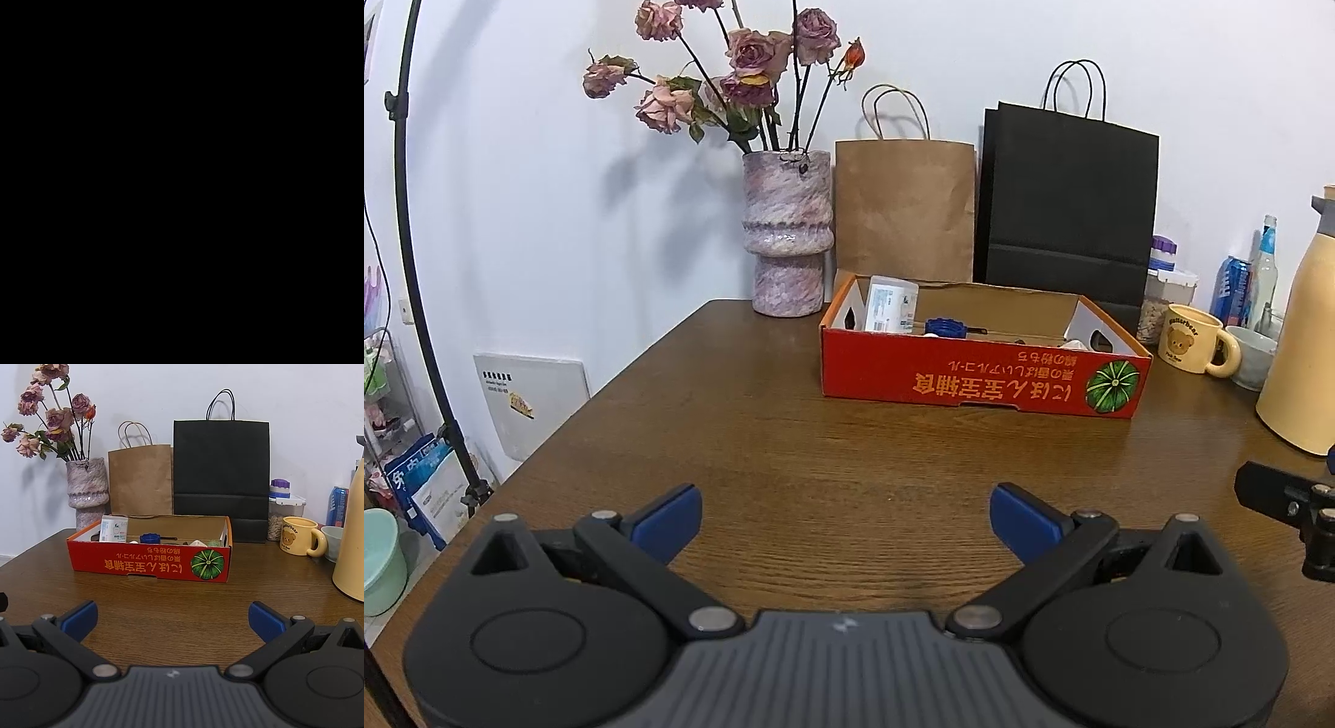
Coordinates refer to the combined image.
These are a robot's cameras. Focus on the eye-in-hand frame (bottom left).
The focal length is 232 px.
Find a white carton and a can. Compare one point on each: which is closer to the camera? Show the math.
White carton: at (114, 529), depth: about 51.9 cm
Can: at (338, 501), depth: about 58.1 cm
Compare the depths: 51.9 < 58.1
Closer to the camera: white carton
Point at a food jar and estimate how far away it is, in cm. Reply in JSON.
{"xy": [284, 513], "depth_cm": 57.4}
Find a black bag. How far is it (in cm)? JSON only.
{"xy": [221, 469], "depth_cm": 56.3}
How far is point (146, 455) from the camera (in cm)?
63.3
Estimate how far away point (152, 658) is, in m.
0.25
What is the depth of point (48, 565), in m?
0.50
